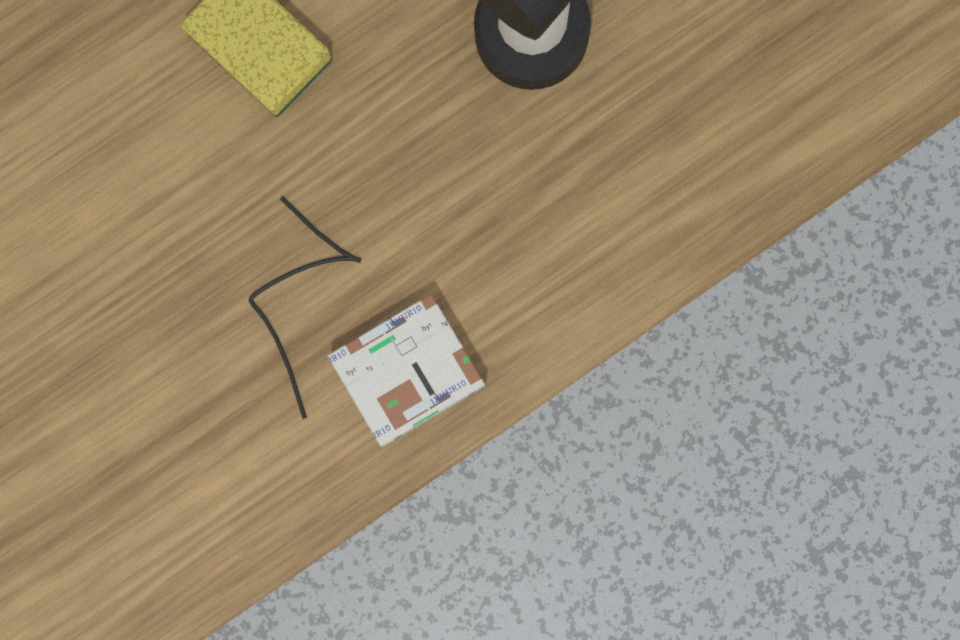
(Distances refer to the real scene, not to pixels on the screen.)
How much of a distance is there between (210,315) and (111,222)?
0.098m

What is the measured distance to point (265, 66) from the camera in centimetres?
103.1

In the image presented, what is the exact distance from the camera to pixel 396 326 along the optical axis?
101.0 cm

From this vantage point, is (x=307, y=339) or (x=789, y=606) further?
(x=789, y=606)

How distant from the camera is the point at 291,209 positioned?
1044mm

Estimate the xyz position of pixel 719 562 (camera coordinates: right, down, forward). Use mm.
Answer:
(286, 289, 1751)

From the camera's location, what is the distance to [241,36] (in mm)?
1033

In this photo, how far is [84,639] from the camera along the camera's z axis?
3.355 feet

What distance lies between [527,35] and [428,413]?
26.5 centimetres

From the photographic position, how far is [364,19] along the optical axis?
1058 millimetres

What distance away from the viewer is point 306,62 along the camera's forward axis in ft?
3.381

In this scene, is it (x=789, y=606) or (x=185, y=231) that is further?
(x=789, y=606)

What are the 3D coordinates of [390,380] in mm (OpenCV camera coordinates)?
(-61, 41, 1006)

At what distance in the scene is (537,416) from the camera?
69.68 inches

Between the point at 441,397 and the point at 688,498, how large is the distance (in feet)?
2.684

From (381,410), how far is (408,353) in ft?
0.142

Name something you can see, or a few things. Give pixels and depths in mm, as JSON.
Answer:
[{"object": "sponge", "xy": [259, 48], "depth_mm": 1032}]

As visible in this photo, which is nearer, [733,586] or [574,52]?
[574,52]
